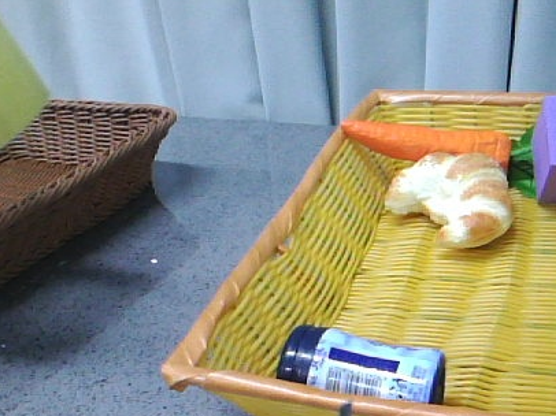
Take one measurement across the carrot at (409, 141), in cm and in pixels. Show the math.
Real size ≈ 13.0 cm
Endpoints: (347, 136), (509, 150)
Size in the image = √((509 - 347)² + (150 - 136)²) = 163 px
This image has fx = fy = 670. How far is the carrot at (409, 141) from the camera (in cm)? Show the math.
Depth = focal length × real size / size in the image = 670 × 13.0 / 163 = 53.4 cm
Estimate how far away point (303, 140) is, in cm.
74.5
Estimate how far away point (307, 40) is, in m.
0.735
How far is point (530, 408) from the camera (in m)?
0.355
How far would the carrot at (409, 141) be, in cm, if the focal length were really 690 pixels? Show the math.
Depth = focal length × real size / size in the image = 690 × 13.0 / 163 = 55.0 cm
